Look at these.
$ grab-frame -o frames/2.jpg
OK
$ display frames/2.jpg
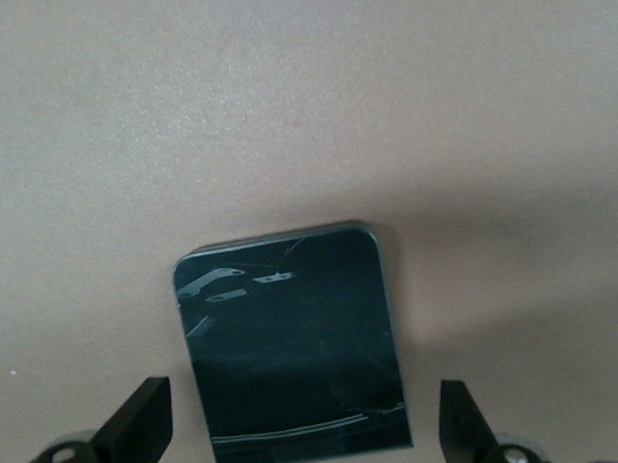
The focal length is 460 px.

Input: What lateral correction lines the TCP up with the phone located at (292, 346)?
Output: Left by 0.6 centimetres.
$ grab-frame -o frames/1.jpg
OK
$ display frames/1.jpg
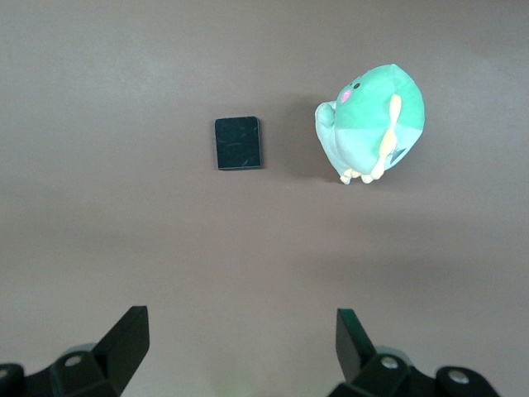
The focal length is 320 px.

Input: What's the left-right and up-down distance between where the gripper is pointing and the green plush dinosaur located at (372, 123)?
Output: Right by 13.0 centimetres, up by 12.1 centimetres.
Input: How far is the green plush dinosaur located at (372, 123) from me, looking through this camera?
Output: 35.4 centimetres.
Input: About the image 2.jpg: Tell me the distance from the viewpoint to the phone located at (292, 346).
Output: 16.0 centimetres.
